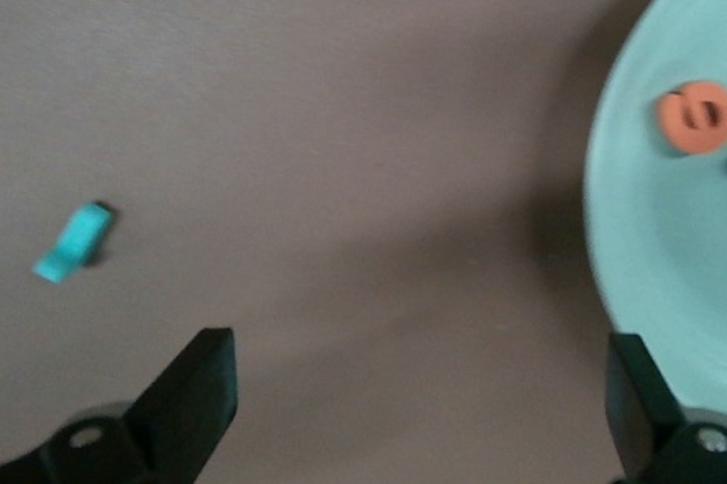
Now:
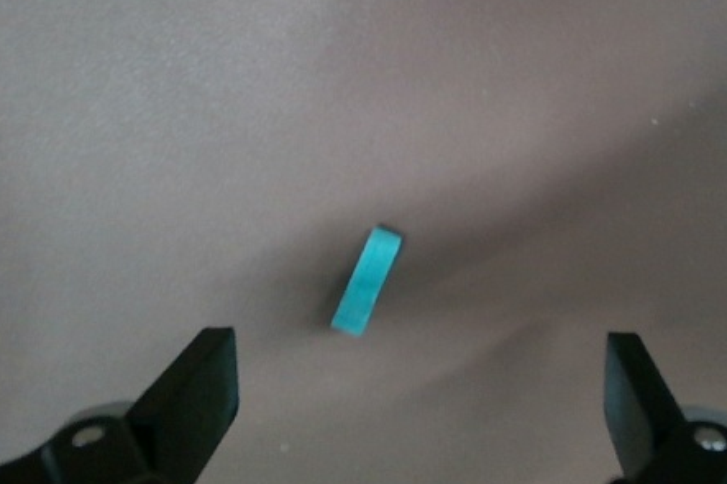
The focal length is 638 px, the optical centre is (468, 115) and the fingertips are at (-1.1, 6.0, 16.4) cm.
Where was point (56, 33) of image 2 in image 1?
out of view
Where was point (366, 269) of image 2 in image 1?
[73, 233]
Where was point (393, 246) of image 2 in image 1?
[101, 218]
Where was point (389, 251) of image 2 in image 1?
[97, 221]
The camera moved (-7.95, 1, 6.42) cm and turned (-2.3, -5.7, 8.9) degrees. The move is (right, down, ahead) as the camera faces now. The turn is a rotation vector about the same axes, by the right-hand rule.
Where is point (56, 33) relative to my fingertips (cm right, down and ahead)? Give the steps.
In image 1: out of view, so can't triangulate
Depth: about 16.4 cm
Right of the camera = (x - centre x) * depth / focal length = (56 - 468) * 16.4 / 638 = -10.6 cm
Down from the camera = (y - centre y) * depth / focal length = (33 - 115) * 16.4 / 638 = -2.1 cm
From the fingertips = (right, down, depth) - fingertips = (-10.6, -2.1, 16.4) - (-1.1, 6.0, 16.4) = (-9.5, -8.1, 0.0) cm
Between the fingers? no
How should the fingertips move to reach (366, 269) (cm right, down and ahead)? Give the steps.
In image 1: (73, 233)
Lens distortion: small
Without the rotation = (73, 233) rotated by (2.3, 5.7, -8.9) degrees = (178, 253)
Disparity in x = 178 - 366 = -188 px
Pixels from centre = 178 - 468 = -290 px
Depth = (focal length * move right - pixels from centre * move ahead) / disparity = (638 * (-7.95) - (-290) * 6.42) / (-188) = (-5072.1 - (-1861.8)) / (-188) = -3210.3 / (-188) = 17.1 cm
Right of the camera = (x - centre x) * depth / focal length = (366 - 468) * 17.1 / 638 = -2.7 cm
Down from the camera = (y - centre y) * depth / focal length = (269 - 115) * 17.1 / 638 = 4.1 cm
From the fingertips = (right, down, depth) - fingertips = (-2.7, 4.1, 17.1) - (-1.1, 6.0, 16.4) = (-1.6, -1.9, 0.7) cm
Between the fingers? maybe
